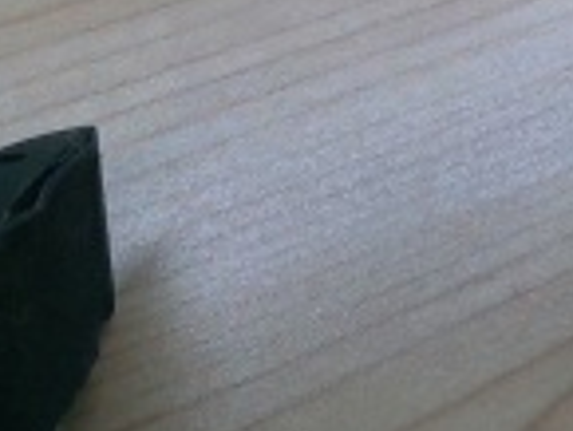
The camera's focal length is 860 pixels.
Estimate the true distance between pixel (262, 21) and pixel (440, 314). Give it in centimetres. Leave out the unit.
4.9
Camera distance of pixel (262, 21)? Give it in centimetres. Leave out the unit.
12.1
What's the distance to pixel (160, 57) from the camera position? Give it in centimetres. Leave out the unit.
12.0
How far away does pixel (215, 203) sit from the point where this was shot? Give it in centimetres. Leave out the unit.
11.1
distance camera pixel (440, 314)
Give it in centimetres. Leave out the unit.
10.3
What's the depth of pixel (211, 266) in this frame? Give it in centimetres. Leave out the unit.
10.8
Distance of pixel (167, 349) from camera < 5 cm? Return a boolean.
False
